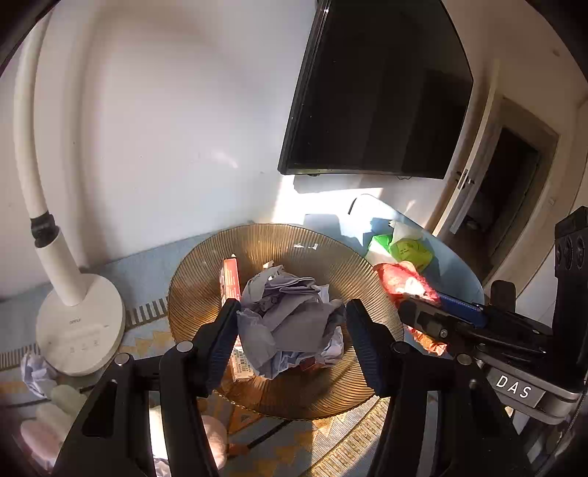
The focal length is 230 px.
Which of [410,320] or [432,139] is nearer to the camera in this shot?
[410,320]

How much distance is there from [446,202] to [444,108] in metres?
1.266

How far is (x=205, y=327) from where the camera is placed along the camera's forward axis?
0.091m

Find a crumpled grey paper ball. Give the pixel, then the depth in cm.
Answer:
[294,330], 11.9 cm

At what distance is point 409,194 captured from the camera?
0.982 m

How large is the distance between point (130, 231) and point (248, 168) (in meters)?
0.219

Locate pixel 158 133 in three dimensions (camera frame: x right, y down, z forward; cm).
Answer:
(-17.3, -14.5, 23.1)

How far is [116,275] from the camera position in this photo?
0.866 feet

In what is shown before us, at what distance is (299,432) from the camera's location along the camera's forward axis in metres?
0.174

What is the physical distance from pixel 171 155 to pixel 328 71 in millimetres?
233

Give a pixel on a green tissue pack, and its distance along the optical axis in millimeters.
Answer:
(408,250), 393 millimeters

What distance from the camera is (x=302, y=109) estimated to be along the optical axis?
0.764ft

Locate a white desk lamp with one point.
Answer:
[76, 323]

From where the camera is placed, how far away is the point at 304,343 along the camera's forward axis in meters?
0.120

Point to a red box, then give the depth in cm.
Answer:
[231,278], 25.4 cm

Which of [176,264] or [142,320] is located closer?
[142,320]

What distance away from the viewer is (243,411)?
0.182m

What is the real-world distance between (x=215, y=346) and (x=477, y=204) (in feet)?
13.852

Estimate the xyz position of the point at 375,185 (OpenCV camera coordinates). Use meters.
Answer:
(0.277, -0.196, 0.691)

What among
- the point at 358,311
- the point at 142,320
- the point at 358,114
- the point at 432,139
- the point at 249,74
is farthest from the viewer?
the point at 432,139

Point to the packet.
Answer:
[398, 280]

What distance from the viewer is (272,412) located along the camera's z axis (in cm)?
14.5

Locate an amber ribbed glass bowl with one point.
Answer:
(191, 293)
